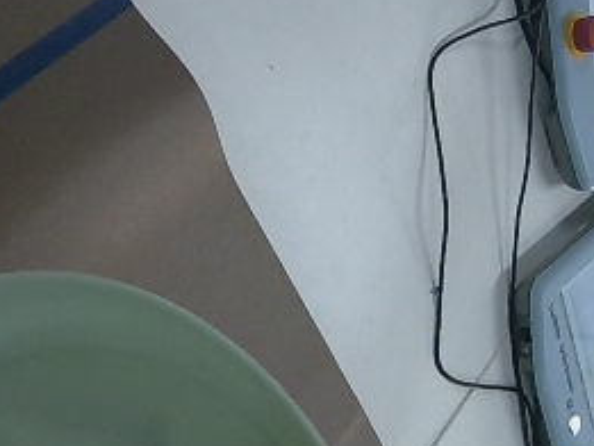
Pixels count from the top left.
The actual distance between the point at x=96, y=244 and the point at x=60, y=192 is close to 2.7 cm.
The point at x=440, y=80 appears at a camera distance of 76.5 cm.
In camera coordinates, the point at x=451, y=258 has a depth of 77.6 cm.
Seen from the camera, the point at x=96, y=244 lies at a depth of 44.3 cm.
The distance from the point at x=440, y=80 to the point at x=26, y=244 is 41.8 cm.
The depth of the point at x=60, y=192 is 43.0 cm.
